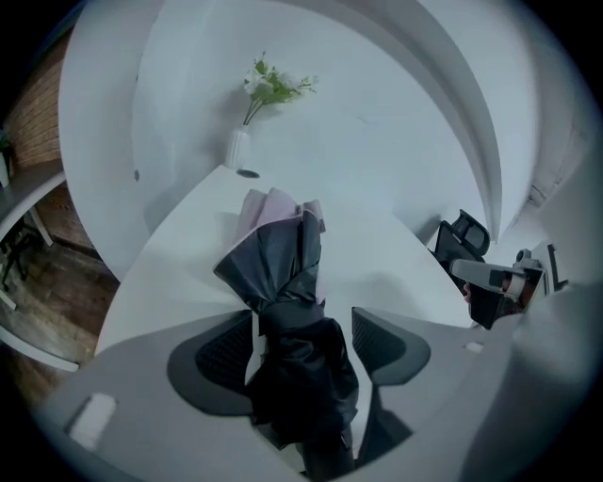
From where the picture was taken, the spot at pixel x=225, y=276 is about 10 cm away.
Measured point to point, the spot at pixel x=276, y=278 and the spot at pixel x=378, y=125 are 60 cm apart.
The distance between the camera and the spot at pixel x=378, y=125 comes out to 39 cm.
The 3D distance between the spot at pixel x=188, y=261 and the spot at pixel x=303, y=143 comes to 46 cm.
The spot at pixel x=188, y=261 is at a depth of 13 cm.
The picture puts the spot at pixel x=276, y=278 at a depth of 11 cm.
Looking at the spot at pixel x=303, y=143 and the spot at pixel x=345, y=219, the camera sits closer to the spot at pixel x=345, y=219.
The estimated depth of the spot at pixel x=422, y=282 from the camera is 27 cm.
